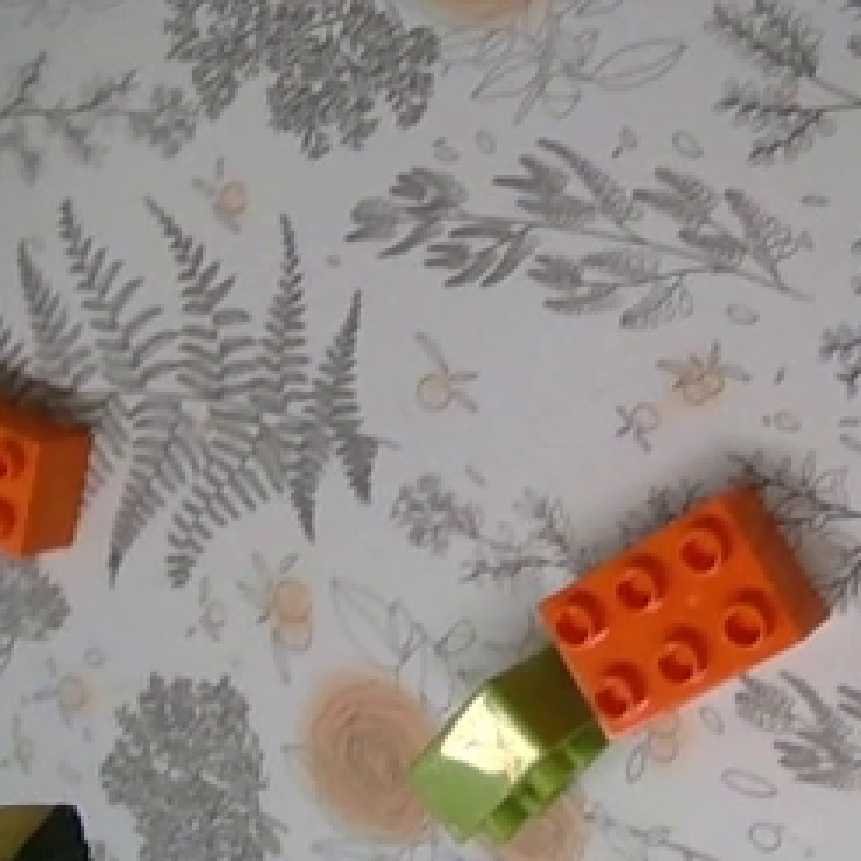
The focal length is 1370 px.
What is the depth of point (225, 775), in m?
0.347
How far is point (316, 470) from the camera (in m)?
0.330
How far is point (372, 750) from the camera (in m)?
0.327
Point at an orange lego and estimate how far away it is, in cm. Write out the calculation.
Location: (715, 596)
Edges: (578, 678), (790, 548)
Size in the image = √((790 - 578)² + (678 - 548)²) = 249 px
True size ≈ 5.1 cm
Distance = focal length × true size / size in the image = 1370 × 5.1 / 249 = 28.1 cm
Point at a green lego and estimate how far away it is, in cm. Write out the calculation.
Location: (526, 736)
Edges: (440, 821), (576, 685)
Size in the image = √((576 - 440)² + (821 - 685)²) = 192 px
True size ≈ 3.9 cm
Distance = focal length × true size / size in the image = 1370 × 3.9 / 192 = 27.8 cm
